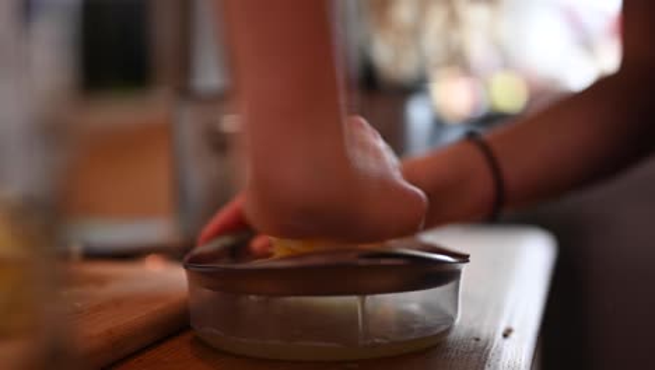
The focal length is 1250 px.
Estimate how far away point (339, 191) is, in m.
0.630
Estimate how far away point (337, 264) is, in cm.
65.5
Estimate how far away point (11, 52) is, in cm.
51.8
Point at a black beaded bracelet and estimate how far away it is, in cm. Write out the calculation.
Position in the image: (493, 171)
Opposite edges: (477, 132), (497, 219)
Size in pixels = √((497 - 477)² + (219 - 132)²) = 89 px
Real size ≈ 6.0 cm
Depth = focal length × real size / size in pixels = 1250 × 6.0 / 89 = 84.3 cm
